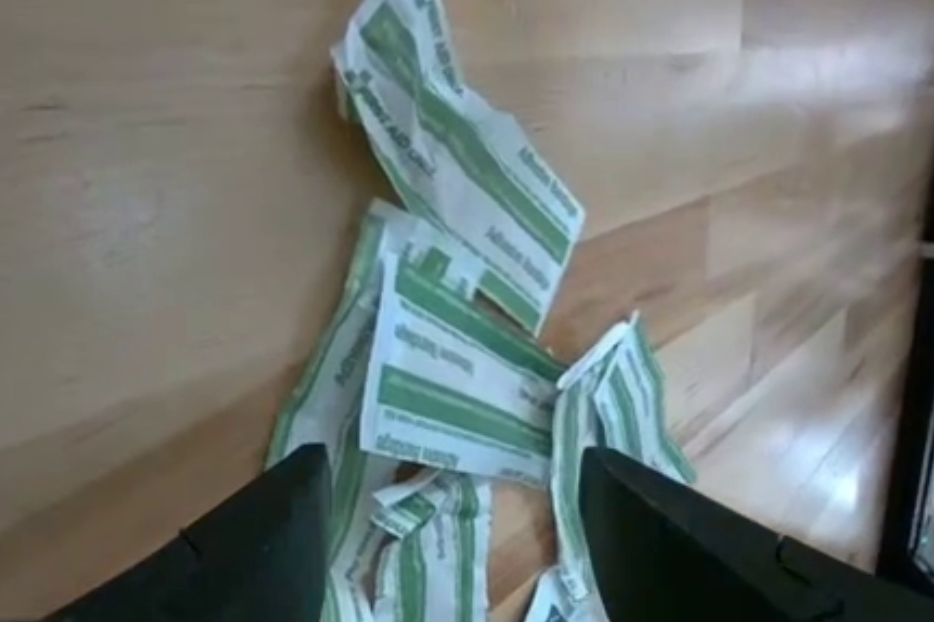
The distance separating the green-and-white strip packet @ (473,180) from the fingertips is 6.5 cm.
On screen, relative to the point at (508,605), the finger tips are higher.
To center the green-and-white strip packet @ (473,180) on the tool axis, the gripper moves 0.5 cm to the right and 4.0 cm up.
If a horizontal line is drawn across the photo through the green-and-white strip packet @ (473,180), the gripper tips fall below it.
